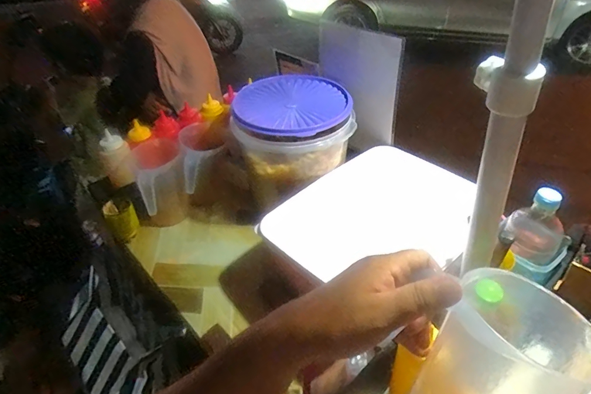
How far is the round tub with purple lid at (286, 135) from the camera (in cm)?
82.7
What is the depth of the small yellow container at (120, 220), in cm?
83.4
